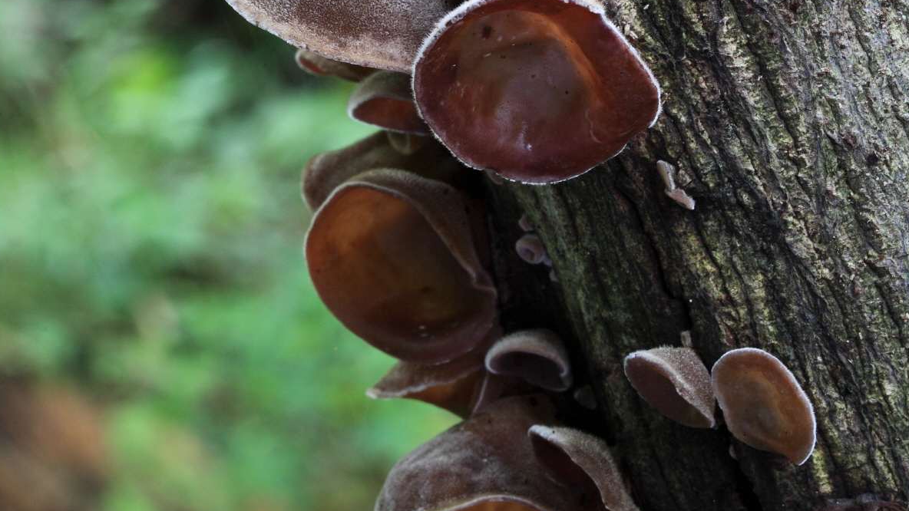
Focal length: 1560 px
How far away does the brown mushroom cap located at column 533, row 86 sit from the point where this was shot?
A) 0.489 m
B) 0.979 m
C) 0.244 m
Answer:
C
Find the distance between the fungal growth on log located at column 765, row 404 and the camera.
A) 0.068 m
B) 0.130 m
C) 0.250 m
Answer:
C
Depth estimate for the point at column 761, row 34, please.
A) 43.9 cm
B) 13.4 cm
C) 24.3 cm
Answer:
C
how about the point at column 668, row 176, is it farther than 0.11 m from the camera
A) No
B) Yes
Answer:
B
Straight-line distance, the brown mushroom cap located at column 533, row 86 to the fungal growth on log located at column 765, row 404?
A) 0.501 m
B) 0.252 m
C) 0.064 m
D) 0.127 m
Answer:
C
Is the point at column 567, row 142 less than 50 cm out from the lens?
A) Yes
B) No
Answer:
A
